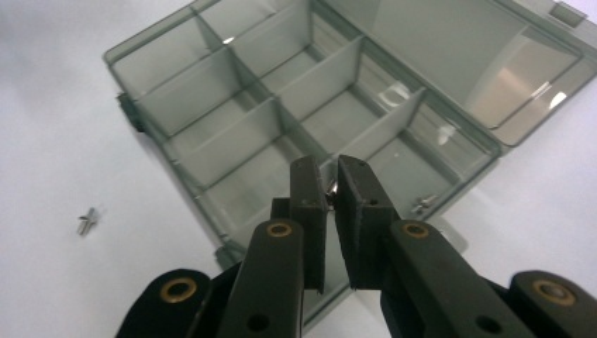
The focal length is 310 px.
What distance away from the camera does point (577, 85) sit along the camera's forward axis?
19.7 centimetres

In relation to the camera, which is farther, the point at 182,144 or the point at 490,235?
the point at 182,144

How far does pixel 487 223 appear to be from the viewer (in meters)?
0.17

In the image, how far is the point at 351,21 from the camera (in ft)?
0.60

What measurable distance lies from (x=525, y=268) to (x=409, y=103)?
106 mm

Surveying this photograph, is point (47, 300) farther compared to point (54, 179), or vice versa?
point (54, 179)

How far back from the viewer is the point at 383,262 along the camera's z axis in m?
0.07

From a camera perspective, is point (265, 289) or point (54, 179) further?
point (54, 179)

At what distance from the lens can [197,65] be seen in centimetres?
17.8

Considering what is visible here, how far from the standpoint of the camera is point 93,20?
0.857ft

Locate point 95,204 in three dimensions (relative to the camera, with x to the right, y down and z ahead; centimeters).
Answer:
(-13.0, 2.3, 19.5)

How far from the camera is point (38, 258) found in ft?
0.60

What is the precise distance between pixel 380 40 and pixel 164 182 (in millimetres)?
183

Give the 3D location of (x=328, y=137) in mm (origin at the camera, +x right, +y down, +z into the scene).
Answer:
(20, -20, 198)

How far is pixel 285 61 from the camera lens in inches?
8.86

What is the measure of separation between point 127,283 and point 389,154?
172 mm

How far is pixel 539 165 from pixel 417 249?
0.17 metres

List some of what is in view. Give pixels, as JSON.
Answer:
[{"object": "small silver screw", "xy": [331, 188]}]
